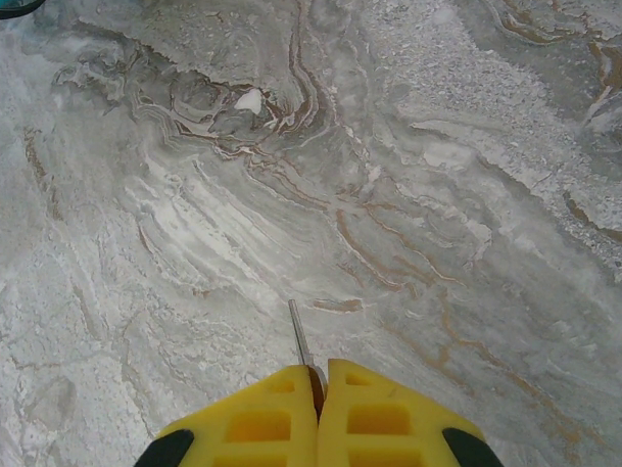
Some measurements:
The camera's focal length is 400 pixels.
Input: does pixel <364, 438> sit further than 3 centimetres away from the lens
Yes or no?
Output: yes
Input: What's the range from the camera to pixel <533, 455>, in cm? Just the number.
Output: 14.6
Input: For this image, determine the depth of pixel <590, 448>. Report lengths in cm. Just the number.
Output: 14.1
